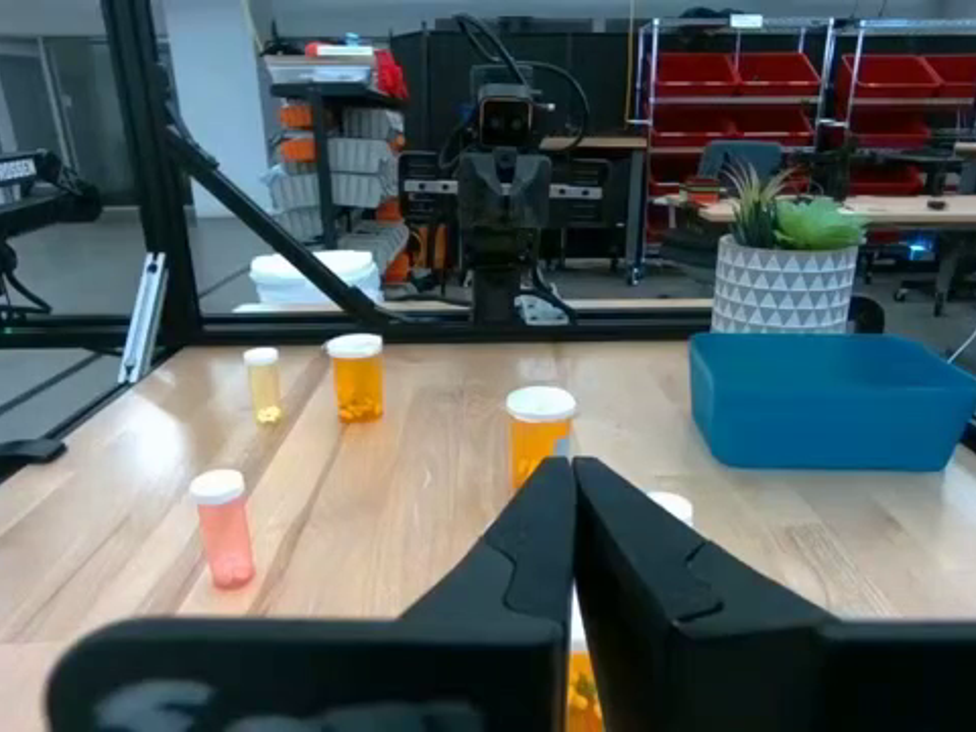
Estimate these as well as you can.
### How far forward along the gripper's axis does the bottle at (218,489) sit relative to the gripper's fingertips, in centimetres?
20.0

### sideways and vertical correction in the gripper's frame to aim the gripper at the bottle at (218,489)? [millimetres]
158 to the left, then 121 down

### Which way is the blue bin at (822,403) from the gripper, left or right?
right

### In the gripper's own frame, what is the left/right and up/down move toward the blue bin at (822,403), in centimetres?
20.8 to the right, then 12.4 down

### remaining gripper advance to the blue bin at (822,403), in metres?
0.318

